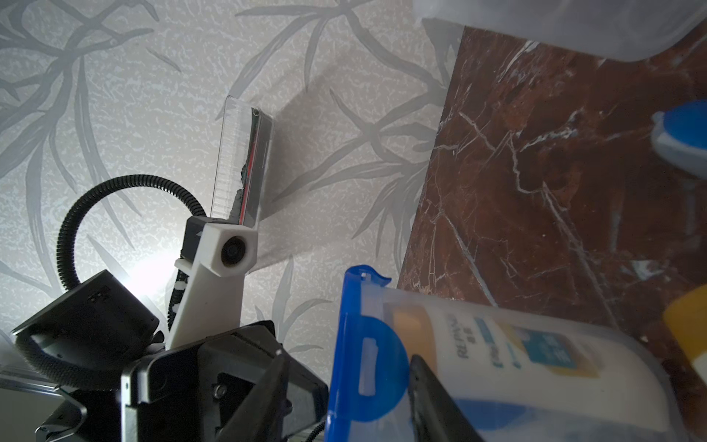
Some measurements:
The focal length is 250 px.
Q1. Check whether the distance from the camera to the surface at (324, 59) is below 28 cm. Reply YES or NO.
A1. NO

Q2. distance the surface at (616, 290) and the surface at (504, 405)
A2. 10.0 cm

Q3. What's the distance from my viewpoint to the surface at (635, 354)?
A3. 12.3 cm

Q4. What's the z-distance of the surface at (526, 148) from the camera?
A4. 23.2 cm

